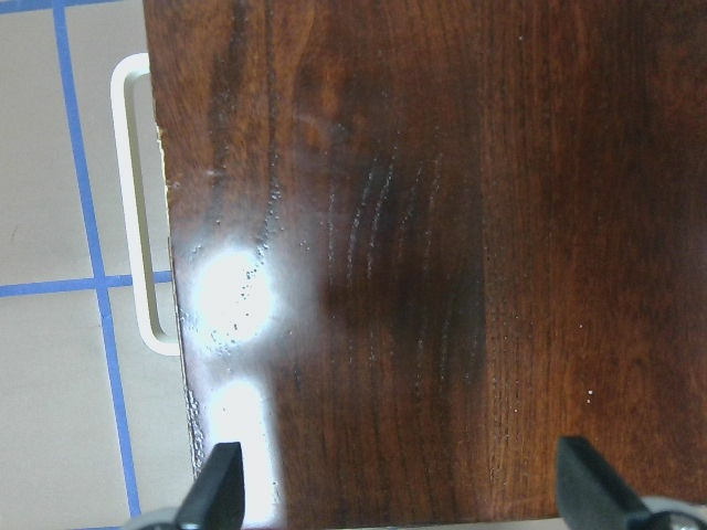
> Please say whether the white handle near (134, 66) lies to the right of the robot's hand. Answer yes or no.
No
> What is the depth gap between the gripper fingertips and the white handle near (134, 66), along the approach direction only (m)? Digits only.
0.132
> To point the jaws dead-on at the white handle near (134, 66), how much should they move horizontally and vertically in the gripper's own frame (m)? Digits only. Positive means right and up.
-0.133, 0.151
